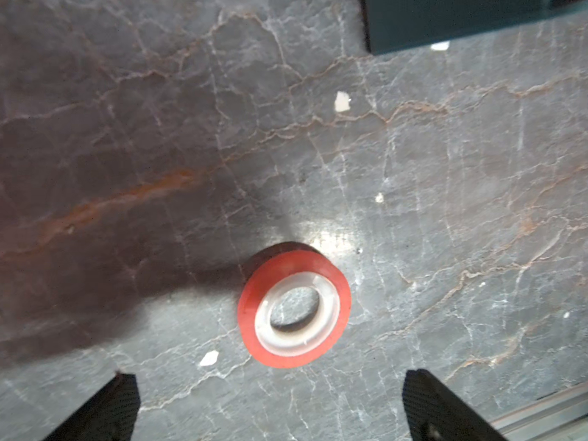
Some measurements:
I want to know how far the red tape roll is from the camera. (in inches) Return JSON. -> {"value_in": 4.7}
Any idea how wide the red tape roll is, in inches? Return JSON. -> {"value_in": 2.0}
